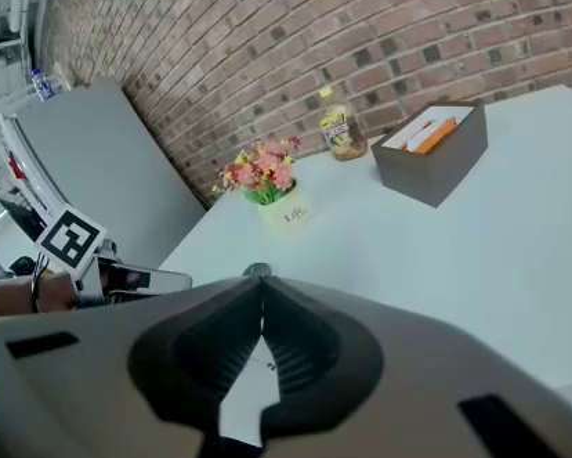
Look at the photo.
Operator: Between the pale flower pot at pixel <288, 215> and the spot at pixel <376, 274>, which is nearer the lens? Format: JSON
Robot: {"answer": "spot at pixel <376, 274>"}
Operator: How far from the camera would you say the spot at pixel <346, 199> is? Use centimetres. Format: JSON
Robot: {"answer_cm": 43.7}
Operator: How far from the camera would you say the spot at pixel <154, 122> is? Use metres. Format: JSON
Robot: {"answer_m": 0.846}
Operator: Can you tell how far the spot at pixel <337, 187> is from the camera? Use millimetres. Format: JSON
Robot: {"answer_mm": 486}
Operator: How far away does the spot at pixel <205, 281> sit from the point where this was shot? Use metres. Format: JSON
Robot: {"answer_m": 0.469}
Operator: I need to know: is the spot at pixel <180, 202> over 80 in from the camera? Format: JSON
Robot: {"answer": false}
